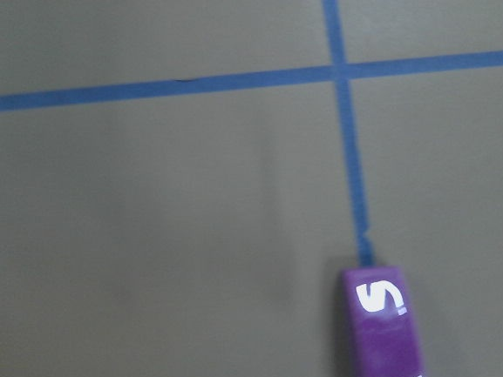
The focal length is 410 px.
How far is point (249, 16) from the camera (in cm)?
24.8
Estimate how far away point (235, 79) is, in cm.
24.5
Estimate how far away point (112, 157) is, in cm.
24.0
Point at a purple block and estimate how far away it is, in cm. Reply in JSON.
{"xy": [390, 369], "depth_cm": 21.5}
